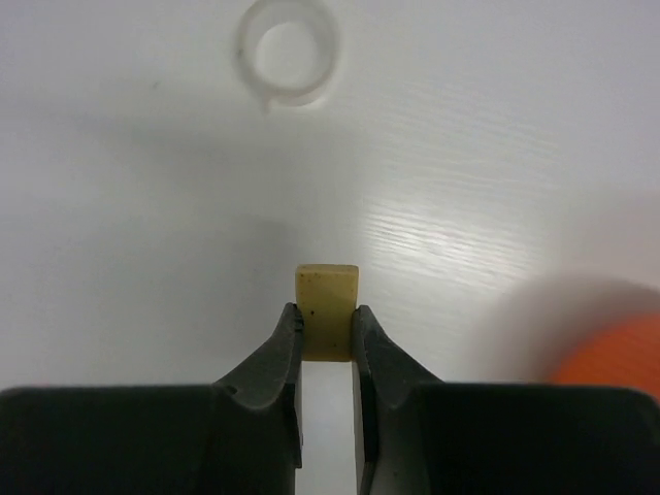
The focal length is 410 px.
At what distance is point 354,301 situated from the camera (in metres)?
0.140

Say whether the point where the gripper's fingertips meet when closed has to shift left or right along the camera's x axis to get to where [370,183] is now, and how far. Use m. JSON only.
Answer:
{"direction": "right", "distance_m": 0.022}

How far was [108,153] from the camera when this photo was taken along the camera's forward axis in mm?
225

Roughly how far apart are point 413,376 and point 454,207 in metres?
0.165

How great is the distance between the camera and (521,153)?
22.8 cm

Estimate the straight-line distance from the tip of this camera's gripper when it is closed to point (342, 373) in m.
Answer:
0.104

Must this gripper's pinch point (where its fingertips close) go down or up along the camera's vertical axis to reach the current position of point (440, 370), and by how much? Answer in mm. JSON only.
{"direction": "down", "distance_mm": 48}

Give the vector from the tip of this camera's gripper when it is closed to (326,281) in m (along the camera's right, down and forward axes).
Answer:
(-0.001, -0.013, -0.009)

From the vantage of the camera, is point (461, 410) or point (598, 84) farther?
point (598, 84)

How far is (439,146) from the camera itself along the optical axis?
0.227m

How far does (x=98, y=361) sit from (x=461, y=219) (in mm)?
228

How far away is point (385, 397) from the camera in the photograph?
6.6 centimetres

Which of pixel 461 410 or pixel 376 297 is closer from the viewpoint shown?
pixel 461 410

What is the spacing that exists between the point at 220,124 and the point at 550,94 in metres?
0.185

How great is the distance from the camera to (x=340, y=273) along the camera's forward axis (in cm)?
13.9

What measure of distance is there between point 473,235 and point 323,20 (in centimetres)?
14.6

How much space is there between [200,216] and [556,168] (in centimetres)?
20.4

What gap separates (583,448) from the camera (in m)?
0.031

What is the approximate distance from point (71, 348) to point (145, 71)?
0.165m

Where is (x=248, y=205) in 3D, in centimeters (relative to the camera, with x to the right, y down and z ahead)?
(-4.9, -2.5, 22.9)

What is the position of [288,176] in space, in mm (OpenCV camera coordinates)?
(-26, -41, 228)

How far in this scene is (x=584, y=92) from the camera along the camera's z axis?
0.225 m

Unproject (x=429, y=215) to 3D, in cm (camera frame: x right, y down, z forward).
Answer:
(5.4, -2.0, 23.1)

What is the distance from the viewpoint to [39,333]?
23.5 cm
